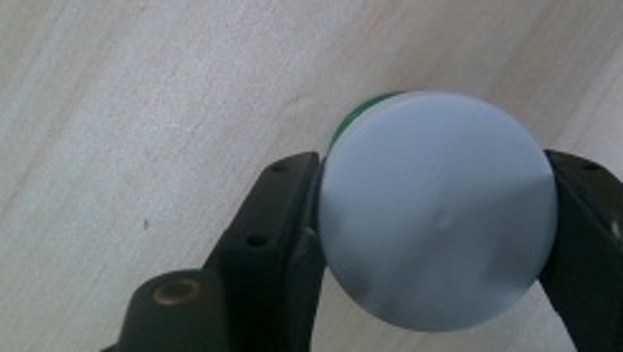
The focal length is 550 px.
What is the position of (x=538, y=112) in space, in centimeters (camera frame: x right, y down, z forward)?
(6.1, -1.7, 14.1)

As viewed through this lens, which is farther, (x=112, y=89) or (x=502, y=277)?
(x=112, y=89)

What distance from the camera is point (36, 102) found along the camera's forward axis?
0.468 feet

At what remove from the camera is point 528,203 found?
3.45 inches

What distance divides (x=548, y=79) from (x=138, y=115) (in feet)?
0.348

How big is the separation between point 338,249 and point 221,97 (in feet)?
0.218

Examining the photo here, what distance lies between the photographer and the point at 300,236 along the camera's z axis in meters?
0.084

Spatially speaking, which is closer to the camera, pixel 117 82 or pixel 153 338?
pixel 153 338

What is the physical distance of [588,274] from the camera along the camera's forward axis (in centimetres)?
7.7

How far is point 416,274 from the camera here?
0.289 feet

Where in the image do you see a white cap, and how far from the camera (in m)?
[436, 219], 0.088 m

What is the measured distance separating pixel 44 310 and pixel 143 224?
34 millimetres

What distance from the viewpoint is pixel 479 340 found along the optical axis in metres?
0.152

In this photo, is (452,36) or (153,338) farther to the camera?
(452,36)

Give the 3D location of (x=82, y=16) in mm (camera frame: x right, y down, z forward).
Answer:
(-55, -39, 139)

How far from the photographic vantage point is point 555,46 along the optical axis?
0.451 ft

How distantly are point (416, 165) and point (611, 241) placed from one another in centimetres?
3.1

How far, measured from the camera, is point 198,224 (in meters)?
0.147
